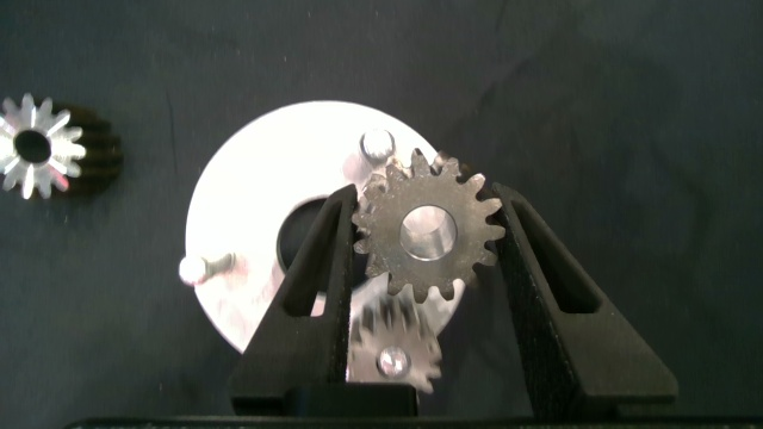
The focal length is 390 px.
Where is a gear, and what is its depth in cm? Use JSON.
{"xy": [417, 198], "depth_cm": 10.2}
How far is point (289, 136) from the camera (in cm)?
18.2
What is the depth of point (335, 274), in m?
0.085
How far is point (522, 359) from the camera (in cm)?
9.1
